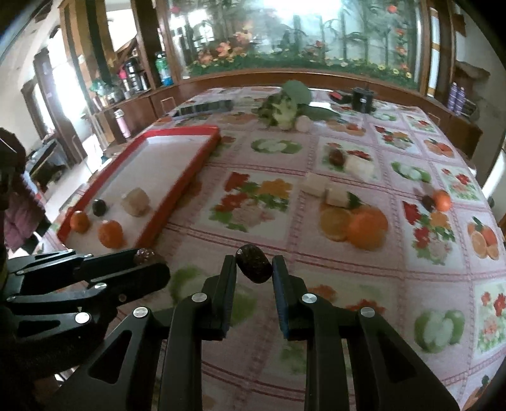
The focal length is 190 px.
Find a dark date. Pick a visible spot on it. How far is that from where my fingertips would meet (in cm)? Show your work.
Where the fingertips would meet: pixel (253, 264), depth: about 12.9 cm
Dark date: pixel (255, 263), depth: about 11.9 cm
Ahead = object depth - fingertip depth = 11.9 - 12.9 = -1.0 cm
Right of the fingertips: about 0.1 cm
Down from the fingertips: about -0.4 cm
Total distance = sqrt(ahead^2 + right^2 + down^2) = sqrt((-1.0)^2 + 0.1^2 + (-0.4)^2) = 1.1 cm
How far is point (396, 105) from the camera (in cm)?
41.9
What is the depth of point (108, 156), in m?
1.267
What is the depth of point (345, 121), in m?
0.355
